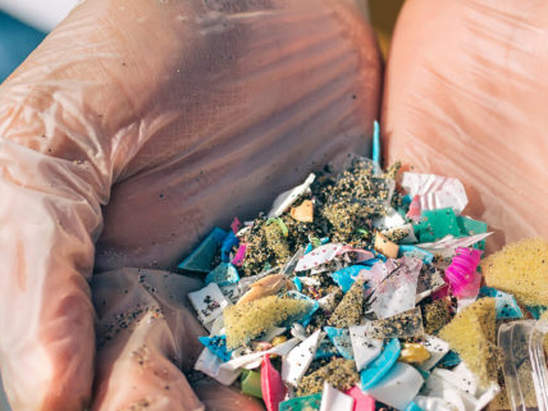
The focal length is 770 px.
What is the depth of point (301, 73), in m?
0.21
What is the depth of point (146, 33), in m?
0.18
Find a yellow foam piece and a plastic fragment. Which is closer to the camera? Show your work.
Yellow foam piece: pixel (475, 338), depth: about 16.6 cm
Plastic fragment: pixel (435, 191), depth: about 20.4 cm
Comparison: 16.6 < 20.4
Closer: yellow foam piece
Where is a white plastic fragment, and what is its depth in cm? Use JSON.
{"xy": [259, 355], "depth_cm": 16.3}
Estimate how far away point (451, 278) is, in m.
0.18
